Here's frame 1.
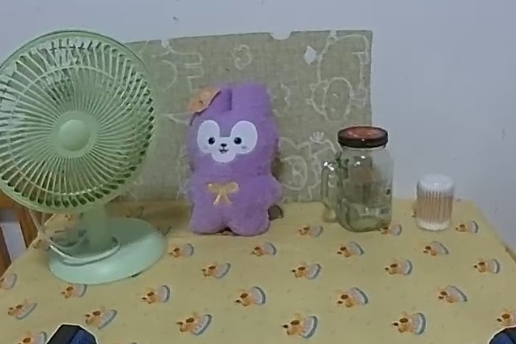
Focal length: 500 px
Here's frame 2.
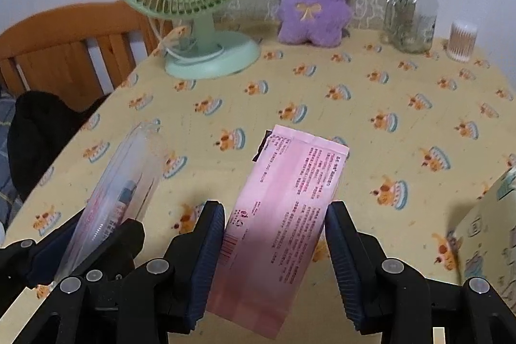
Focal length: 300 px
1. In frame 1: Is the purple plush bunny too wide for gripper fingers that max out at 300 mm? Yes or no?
no
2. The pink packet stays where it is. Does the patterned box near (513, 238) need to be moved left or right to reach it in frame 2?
left
